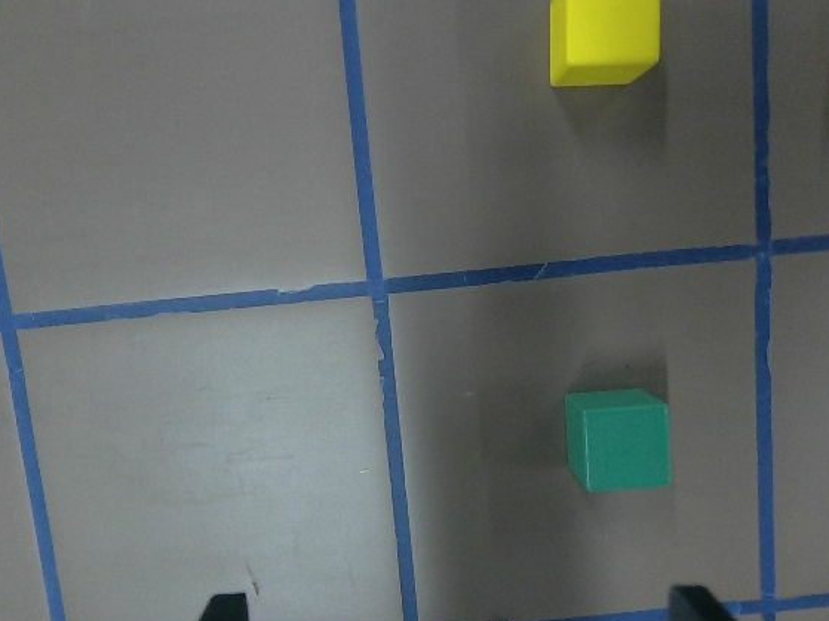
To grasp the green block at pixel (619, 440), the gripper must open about 6.0 cm.
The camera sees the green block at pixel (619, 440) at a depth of 39.7 cm.
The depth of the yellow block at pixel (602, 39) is 36.5 cm.
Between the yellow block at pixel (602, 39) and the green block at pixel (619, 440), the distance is 22.0 cm.
